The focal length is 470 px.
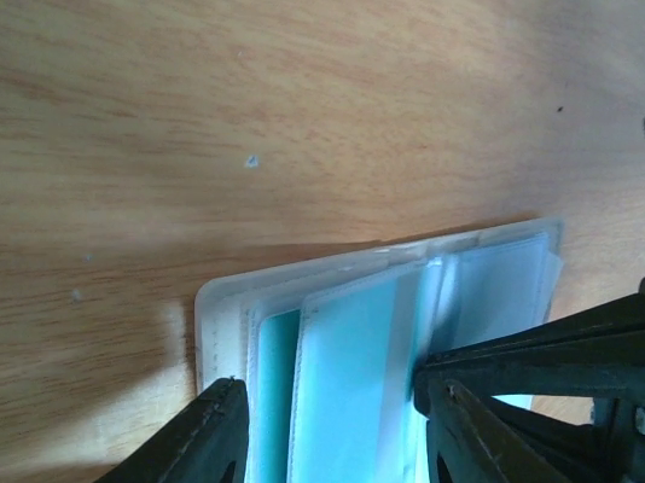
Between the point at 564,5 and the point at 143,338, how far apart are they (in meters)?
0.178

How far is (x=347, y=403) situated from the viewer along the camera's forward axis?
0.439 feet

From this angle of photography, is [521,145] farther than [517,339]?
Yes

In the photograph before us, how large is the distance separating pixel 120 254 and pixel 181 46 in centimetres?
4.2

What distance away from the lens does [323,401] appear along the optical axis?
4.97 inches

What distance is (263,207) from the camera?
11.0 centimetres

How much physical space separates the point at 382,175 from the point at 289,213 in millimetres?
32

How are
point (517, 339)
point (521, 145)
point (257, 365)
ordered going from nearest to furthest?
point (257, 365) < point (517, 339) < point (521, 145)

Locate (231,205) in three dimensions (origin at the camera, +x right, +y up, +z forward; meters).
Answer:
(-0.020, 0.008, 0.105)

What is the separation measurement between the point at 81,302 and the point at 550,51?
0.562 ft

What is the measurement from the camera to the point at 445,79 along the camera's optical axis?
13.8 cm

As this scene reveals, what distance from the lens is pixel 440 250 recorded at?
15.2 centimetres

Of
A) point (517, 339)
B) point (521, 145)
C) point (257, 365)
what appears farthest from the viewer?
point (521, 145)

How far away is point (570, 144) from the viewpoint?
196mm

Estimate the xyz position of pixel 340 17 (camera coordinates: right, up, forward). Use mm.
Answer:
(4, 53, 110)

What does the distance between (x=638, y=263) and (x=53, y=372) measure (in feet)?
1.045

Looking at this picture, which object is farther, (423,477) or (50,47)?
(423,477)

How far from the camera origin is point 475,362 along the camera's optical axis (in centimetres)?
14.5

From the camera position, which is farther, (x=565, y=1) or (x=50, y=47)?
(x=565, y=1)

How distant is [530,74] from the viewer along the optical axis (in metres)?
0.164

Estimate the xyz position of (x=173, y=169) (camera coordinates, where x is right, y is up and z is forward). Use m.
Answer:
(-0.030, 0.014, 0.095)

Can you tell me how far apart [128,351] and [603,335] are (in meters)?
0.131

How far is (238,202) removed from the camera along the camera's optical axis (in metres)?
0.105
